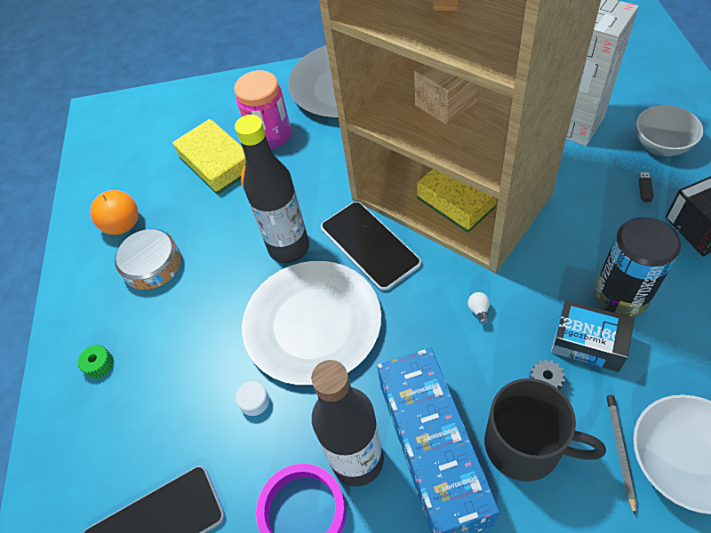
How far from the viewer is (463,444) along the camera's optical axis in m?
0.626

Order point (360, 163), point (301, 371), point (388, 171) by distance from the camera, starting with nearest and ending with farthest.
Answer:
point (301, 371) → point (360, 163) → point (388, 171)

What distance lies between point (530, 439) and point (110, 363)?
0.521 meters

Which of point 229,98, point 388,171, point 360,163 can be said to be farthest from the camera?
point 229,98

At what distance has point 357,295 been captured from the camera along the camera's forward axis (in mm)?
800

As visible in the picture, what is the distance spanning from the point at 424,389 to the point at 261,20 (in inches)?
92.61

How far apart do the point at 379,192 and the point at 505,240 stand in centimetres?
21.2

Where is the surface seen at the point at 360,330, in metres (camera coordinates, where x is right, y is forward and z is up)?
(0.006, 0.772, -0.080)

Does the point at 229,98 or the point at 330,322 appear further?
the point at 229,98

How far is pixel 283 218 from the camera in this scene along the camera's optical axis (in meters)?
0.775

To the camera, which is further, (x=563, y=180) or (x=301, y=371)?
(x=563, y=180)

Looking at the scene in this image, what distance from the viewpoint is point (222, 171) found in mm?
914

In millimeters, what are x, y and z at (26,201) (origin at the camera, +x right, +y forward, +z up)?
(-1169, 2185, 232)

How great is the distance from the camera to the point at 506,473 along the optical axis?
66.0 cm

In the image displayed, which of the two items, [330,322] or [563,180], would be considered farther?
[563,180]

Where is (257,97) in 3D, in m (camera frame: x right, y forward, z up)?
(-0.142, 0.891, 0.245)

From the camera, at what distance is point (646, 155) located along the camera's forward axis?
894 millimetres

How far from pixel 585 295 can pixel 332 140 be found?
448mm

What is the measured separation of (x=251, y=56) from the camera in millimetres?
2510

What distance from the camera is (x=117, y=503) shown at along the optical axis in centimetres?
69.4

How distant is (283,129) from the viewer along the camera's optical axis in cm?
95.5

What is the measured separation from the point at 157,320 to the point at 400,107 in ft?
1.391

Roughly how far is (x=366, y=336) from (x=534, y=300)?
21.9 centimetres
